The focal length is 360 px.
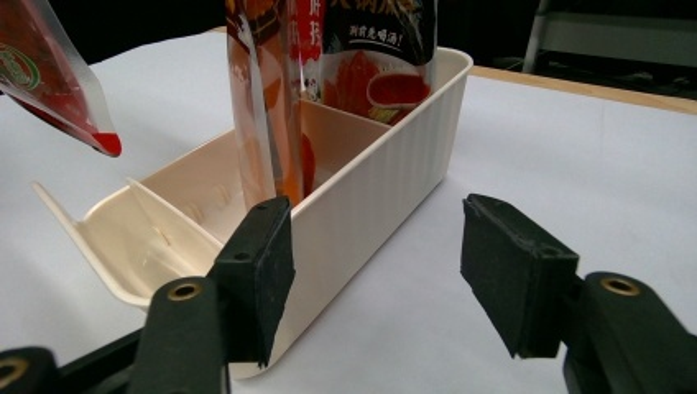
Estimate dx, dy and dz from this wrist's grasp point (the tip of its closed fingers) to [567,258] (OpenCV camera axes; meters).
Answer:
(0.032, 0.005, -0.046)

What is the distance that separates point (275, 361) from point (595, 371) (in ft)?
0.499

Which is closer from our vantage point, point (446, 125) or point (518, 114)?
point (446, 125)

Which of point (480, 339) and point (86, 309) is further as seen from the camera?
point (86, 309)

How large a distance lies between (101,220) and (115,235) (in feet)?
0.043

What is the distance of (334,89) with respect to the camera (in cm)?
25.7

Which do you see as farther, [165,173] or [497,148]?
[497,148]

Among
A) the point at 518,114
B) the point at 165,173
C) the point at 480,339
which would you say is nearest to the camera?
the point at 480,339

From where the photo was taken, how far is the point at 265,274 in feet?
0.240

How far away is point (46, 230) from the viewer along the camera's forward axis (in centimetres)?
27.7

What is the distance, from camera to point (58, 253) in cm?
25.8

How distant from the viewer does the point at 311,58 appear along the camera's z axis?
280mm

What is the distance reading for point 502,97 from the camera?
375mm

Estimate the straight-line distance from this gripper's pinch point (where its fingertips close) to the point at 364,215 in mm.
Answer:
71

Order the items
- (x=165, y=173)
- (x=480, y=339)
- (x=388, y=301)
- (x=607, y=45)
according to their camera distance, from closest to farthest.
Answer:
(x=480, y=339)
(x=388, y=301)
(x=165, y=173)
(x=607, y=45)

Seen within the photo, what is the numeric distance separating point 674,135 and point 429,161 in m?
0.241

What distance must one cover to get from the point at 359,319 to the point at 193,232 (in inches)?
4.17

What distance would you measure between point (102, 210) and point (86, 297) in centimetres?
6.3

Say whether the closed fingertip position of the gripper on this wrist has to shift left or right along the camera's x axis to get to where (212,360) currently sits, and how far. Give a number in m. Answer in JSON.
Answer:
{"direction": "left", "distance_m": 0.028}

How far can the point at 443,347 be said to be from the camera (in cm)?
18.5

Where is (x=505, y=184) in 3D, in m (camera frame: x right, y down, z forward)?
(0.121, -0.009, 0.274)

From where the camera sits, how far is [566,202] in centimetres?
25.6

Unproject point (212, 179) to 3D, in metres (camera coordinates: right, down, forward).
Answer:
(-0.099, -0.013, 0.262)

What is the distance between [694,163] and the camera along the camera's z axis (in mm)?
277

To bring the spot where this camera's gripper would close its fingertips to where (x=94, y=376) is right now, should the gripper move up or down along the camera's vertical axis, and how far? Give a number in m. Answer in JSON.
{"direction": "down", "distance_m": 0.023}

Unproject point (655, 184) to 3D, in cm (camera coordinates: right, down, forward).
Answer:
(22.7, -0.9, 26.2)

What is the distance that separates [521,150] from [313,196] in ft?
0.771
